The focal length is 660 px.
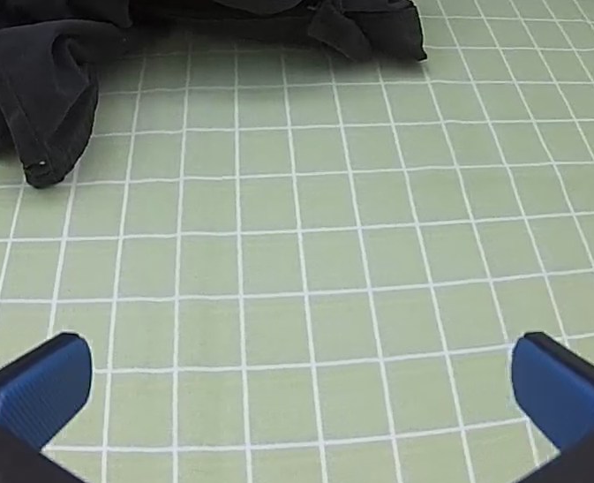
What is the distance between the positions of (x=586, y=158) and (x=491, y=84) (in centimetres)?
10.3

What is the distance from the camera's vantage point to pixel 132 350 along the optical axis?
1.200ft

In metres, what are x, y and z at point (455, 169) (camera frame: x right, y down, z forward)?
(0.113, -0.050, 0.456)

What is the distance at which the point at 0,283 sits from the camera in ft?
1.272

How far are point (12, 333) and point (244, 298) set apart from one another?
0.143 metres

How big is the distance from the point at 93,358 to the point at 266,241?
13.0 centimetres

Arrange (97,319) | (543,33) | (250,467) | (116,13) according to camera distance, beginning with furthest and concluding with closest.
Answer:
(543,33)
(116,13)
(97,319)
(250,467)

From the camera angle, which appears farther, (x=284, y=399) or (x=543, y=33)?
(x=543, y=33)

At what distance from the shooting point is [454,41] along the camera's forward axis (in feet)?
1.789

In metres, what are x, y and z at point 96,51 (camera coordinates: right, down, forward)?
(-0.149, -0.138, 0.457)

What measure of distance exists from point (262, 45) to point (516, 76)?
217mm

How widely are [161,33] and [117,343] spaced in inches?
11.48

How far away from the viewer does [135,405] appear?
346 millimetres

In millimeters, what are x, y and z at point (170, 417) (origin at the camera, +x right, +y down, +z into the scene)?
(-68, 96, 344)

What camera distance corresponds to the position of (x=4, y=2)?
1.386 feet

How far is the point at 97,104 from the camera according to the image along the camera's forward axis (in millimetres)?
484

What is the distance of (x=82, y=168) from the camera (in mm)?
447

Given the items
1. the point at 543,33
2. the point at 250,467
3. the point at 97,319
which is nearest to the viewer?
the point at 250,467

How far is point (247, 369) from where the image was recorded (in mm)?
363

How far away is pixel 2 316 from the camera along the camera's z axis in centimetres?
37.4

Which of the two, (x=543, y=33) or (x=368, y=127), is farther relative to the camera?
(x=543, y=33)

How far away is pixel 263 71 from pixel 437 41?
15.7cm

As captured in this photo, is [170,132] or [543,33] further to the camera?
[543,33]
